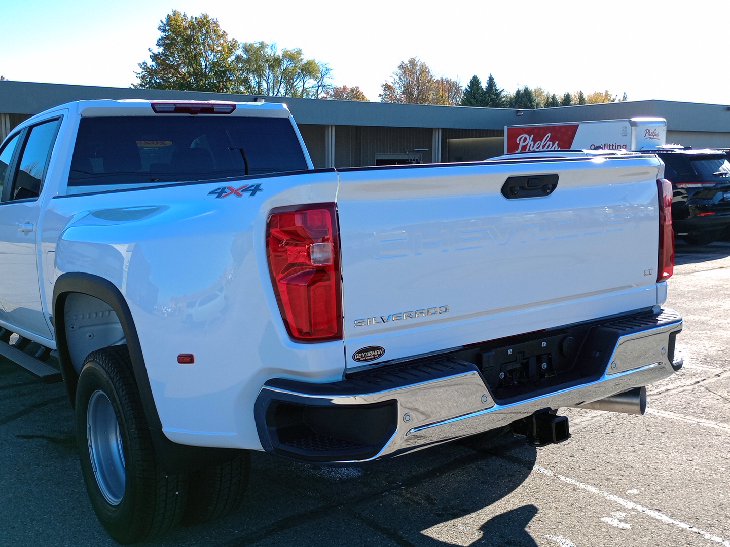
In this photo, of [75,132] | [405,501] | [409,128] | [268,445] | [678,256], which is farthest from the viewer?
[409,128]

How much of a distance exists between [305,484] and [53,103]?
2776 cm

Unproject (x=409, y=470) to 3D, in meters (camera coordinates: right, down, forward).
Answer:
(0.25, 1.11, 4.19)

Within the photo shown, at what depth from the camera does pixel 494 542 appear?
3337 mm

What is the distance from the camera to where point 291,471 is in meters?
4.22

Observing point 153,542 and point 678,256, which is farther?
point 678,256

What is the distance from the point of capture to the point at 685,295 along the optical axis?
9821 mm

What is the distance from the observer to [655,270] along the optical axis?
151 inches

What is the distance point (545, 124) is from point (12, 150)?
88.4 feet

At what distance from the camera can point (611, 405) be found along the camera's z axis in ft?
12.7

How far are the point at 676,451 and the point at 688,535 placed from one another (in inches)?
44.5

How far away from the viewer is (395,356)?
2.83m

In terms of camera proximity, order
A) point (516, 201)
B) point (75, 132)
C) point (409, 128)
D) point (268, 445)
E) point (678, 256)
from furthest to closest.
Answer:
1. point (409, 128)
2. point (678, 256)
3. point (75, 132)
4. point (516, 201)
5. point (268, 445)

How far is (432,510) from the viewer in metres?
3.67

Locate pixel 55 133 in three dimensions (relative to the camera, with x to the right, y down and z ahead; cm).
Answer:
(-199, -90, 465)

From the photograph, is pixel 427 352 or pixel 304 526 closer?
pixel 427 352

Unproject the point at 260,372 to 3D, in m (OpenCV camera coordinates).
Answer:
(-0.39, 0.36, 2.71)

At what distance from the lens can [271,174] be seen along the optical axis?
2.72 m

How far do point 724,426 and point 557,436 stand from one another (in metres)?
2.08

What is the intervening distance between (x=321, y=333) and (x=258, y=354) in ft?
0.81

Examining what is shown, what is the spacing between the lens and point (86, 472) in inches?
140

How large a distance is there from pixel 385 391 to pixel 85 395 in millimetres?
1687
